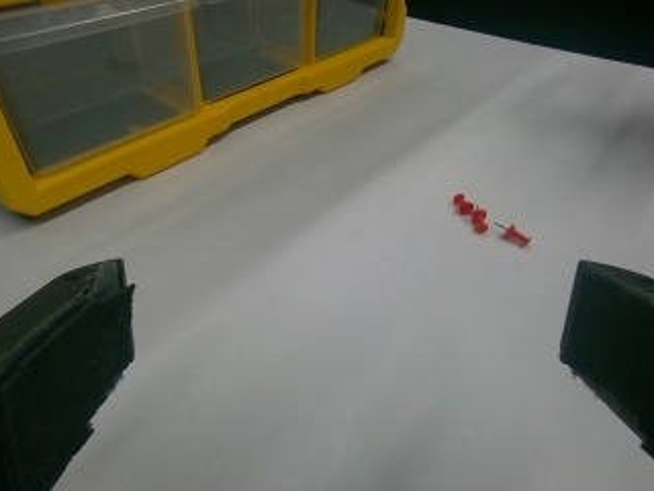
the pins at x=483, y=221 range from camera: 261 mm
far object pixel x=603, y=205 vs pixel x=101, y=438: Pixel x=603, y=205
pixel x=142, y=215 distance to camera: 257 mm
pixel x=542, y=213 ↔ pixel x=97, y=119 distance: 273 mm
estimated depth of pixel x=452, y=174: 310 mm
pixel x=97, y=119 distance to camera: 247 mm
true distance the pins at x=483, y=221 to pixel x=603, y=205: 94 mm
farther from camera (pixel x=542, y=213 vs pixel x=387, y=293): Pixel x=542, y=213
